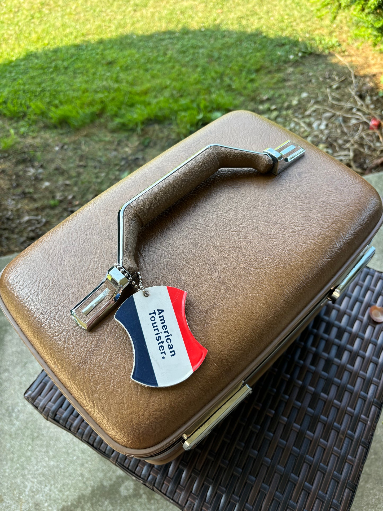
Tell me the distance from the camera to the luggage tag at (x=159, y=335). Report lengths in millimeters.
That's 357mm.

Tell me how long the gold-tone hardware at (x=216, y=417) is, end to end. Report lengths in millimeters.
Maybe 73mm.

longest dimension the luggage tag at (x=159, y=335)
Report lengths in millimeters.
I'd say 89mm.

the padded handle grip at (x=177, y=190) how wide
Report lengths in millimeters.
Around 23mm across.

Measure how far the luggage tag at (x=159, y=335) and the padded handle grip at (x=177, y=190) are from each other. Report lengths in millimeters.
Somewhere around 133mm.

